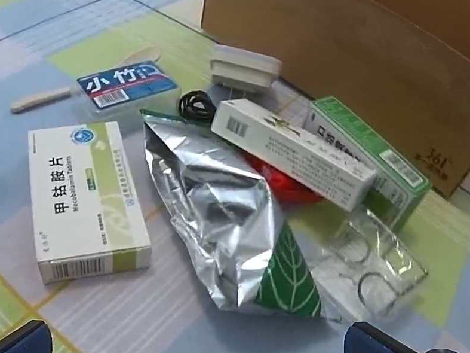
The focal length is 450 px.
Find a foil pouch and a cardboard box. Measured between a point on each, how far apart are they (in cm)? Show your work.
Foil pouch: at (244, 250), depth ~ 26.4 cm
Cardboard box: at (360, 26), depth ~ 35.0 cm
Gap across the image ~ 22.0 cm
Depth gap = 35.0 - 26.4 = 8.6 cm
Straight-line distance = sqrt(gap across the image**2 + depth gap**2) = sqrt(22.0**2 + 8.6**2) = 23.6 cm
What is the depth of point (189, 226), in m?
0.294
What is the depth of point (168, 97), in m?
0.373
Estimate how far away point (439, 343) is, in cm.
28.6
